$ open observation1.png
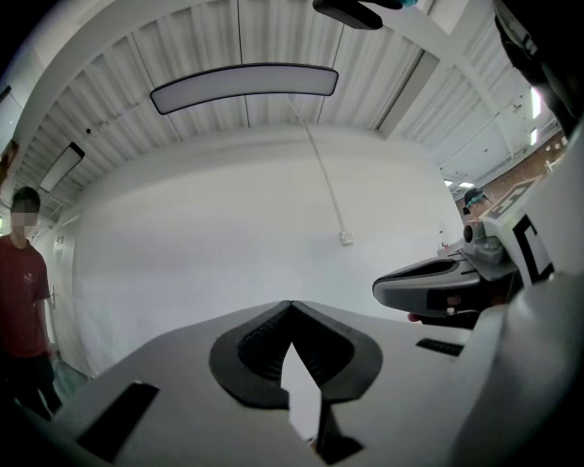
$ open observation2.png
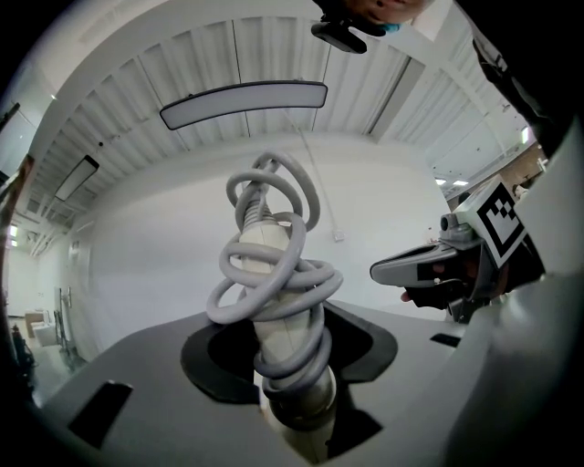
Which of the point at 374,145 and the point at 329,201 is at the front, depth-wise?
The point at 329,201.
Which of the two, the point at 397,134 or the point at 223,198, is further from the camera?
The point at 397,134.
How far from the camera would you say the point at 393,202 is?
0.934 m.
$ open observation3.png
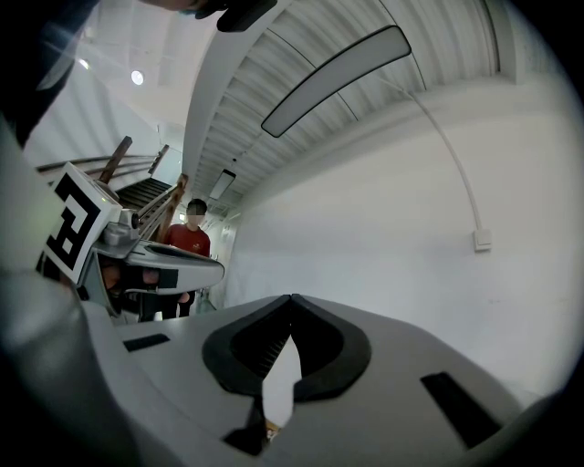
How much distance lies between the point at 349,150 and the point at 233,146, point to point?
1.196 m.
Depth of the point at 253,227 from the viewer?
1.650 m.
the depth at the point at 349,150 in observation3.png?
0.823 m.
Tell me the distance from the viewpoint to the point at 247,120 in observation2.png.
0.898 m.
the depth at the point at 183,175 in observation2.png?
0.916 m.
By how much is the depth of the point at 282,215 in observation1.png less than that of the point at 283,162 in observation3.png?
0.698 m.
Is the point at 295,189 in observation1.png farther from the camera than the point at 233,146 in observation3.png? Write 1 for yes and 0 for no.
0
